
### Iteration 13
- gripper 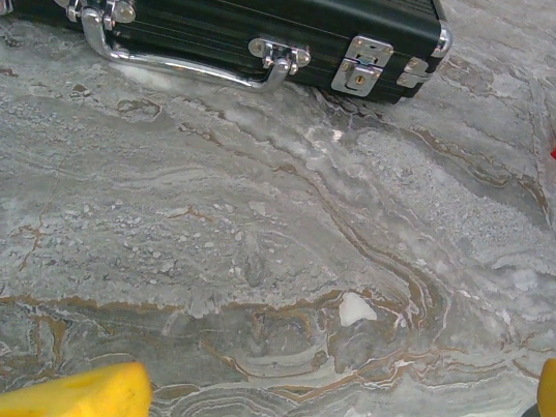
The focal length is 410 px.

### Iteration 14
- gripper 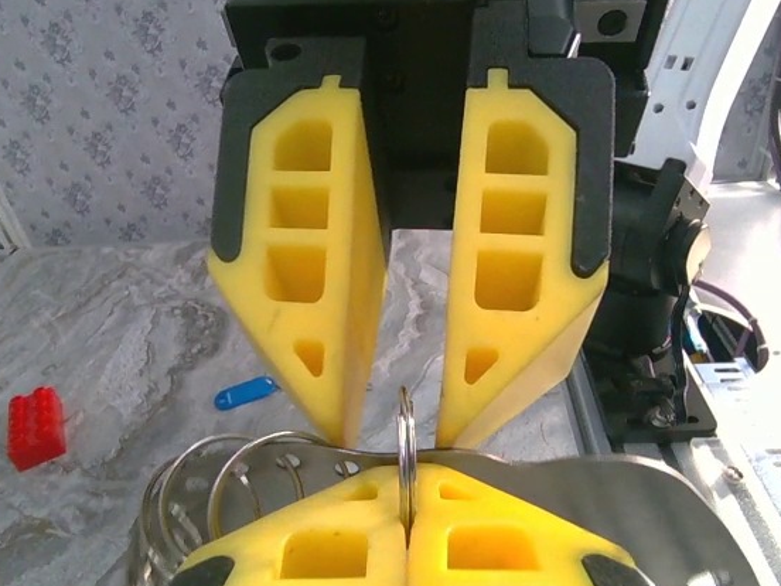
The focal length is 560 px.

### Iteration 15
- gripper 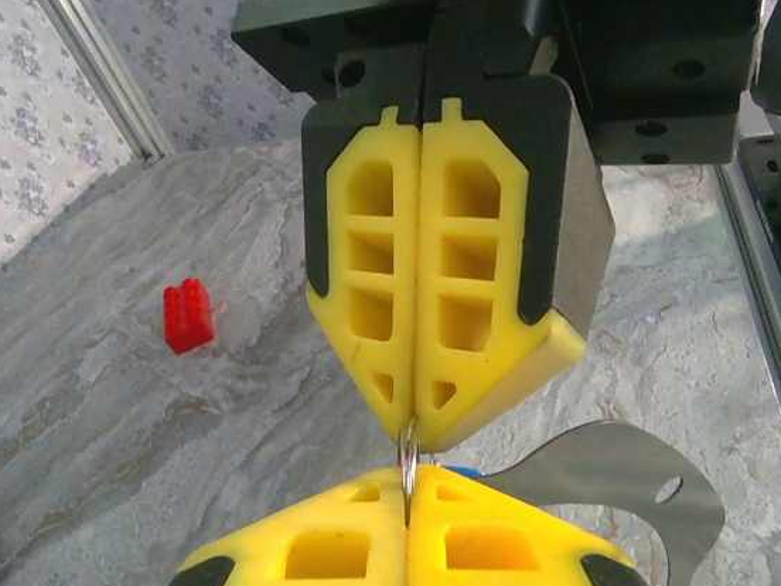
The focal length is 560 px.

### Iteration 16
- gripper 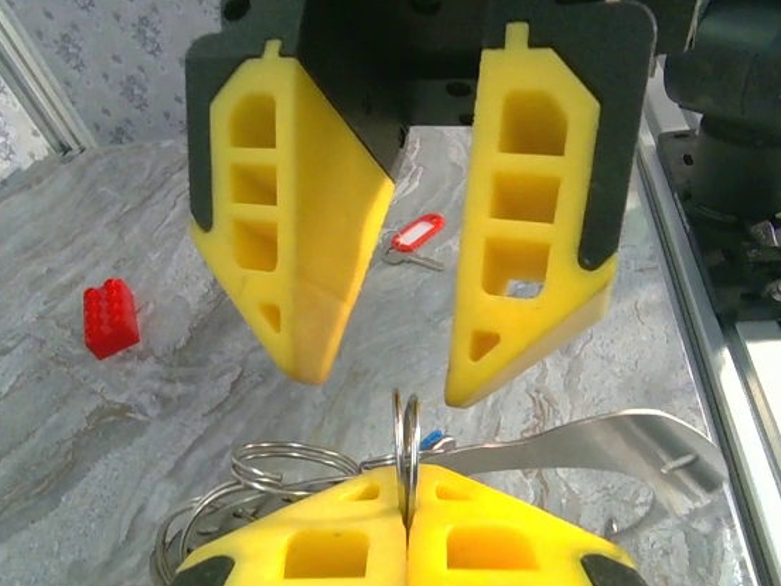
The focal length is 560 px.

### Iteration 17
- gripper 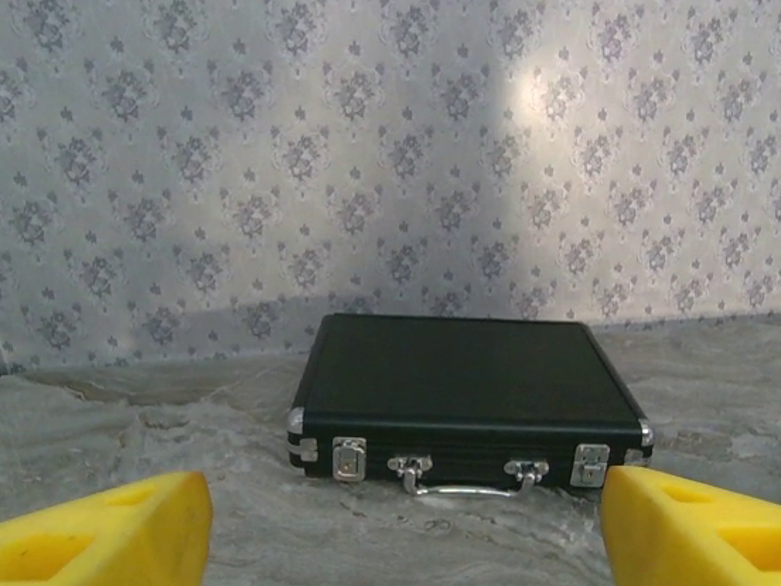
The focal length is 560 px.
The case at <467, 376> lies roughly 42 centimetres from the fingertips.
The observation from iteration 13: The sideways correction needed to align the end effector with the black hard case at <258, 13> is 4 centimetres to the left.
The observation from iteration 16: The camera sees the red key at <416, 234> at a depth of 42 centimetres.
